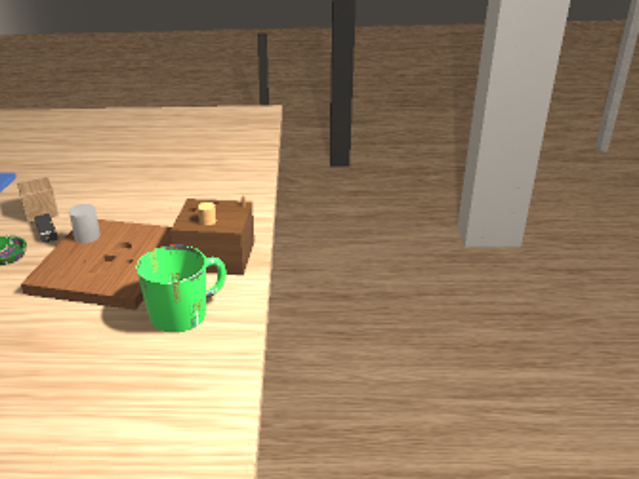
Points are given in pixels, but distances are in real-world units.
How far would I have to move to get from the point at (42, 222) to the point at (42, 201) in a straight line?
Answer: 41 mm
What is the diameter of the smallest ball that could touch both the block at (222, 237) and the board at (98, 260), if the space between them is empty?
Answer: 9 mm
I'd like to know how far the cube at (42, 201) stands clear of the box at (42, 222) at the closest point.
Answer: 10 mm
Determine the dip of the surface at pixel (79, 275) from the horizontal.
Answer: 0°
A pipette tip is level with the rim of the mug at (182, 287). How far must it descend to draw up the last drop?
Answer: 75 mm
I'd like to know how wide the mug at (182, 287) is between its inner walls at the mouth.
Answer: 80 mm
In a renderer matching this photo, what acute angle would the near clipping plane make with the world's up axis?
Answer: 31°
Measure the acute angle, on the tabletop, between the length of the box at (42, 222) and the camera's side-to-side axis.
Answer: 62°
